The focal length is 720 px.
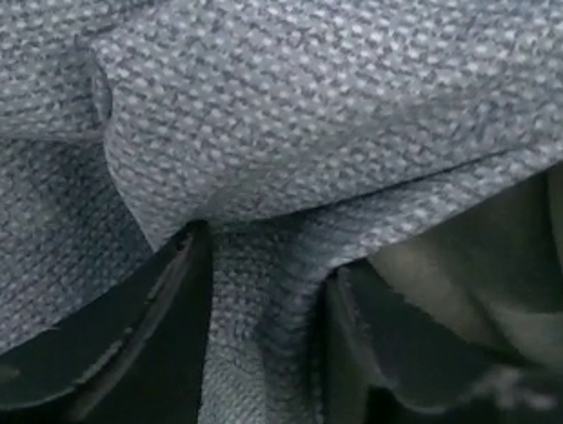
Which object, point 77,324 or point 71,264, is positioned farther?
point 71,264

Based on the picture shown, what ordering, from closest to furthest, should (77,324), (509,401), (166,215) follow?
(509,401), (77,324), (166,215)

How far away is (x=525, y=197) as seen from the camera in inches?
6.09

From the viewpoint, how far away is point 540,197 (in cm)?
15.4

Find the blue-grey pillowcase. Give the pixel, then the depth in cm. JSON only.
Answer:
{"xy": [436, 19], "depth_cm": 11.1}

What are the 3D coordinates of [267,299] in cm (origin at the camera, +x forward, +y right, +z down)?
(14.8, -0.3, 1.8)

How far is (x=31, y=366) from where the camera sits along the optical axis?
78mm

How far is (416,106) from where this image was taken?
112 mm

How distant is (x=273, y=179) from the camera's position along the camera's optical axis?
0.123 metres

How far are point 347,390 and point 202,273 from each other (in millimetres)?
64

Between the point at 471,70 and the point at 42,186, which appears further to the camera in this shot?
the point at 42,186

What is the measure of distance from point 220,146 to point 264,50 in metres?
0.018

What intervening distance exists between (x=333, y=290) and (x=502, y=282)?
0.066 meters

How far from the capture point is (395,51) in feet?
0.359

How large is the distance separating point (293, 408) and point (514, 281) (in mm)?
56

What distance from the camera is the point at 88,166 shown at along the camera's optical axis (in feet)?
0.502

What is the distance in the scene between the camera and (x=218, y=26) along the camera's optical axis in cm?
11.3

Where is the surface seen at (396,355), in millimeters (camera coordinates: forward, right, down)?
(82, 13, 16)
